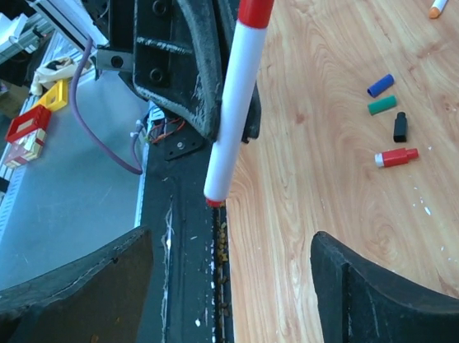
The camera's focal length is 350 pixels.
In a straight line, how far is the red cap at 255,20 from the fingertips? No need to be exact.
Around 8 centimeters, I'd say.
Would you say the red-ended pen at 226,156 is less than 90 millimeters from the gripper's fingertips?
yes
